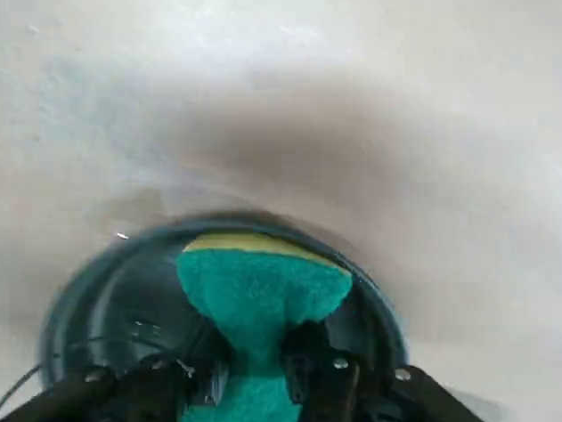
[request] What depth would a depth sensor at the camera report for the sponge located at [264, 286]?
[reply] 122 mm
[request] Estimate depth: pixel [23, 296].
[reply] 171 mm
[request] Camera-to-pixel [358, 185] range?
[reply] 151 mm
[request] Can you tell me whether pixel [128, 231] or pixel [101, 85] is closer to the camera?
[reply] Pixel [101, 85]
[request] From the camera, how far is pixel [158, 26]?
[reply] 130 mm
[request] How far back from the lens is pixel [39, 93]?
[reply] 138 mm
